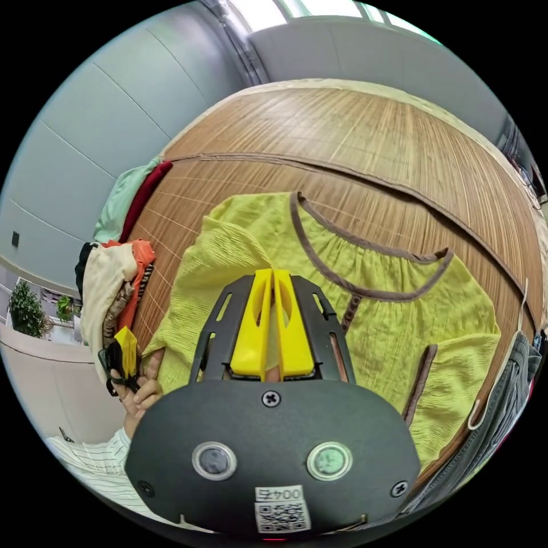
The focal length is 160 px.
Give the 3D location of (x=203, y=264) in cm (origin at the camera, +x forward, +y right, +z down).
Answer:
(23.2, -11.2, -2.0)

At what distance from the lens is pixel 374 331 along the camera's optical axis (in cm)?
16.5

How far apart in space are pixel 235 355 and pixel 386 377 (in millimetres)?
204

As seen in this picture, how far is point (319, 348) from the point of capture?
0.07m

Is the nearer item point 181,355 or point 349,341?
point 349,341

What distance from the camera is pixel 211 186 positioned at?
0.33 m

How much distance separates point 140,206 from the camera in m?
0.44

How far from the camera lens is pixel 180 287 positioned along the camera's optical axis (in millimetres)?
254

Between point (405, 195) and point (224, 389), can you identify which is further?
point (405, 195)

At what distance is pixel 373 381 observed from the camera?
0.15m

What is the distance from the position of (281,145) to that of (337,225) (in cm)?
26.5

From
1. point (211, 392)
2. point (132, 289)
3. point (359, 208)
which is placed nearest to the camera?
point (211, 392)

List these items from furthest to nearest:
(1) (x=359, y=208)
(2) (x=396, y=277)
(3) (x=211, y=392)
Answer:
(1) (x=359, y=208) → (2) (x=396, y=277) → (3) (x=211, y=392)

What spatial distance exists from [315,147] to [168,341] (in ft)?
1.63

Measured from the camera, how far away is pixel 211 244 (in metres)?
0.23

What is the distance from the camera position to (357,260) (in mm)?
201

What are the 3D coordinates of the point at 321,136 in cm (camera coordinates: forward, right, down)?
(28.4, 11.0, -33.8)

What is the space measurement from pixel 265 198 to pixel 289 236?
88mm

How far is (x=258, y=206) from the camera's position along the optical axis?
25.9 cm

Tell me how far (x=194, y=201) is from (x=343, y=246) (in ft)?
1.16

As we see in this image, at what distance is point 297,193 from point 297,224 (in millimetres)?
55

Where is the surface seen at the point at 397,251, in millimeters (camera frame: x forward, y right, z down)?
(180, 169, -35)

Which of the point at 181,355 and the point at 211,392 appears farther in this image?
the point at 181,355
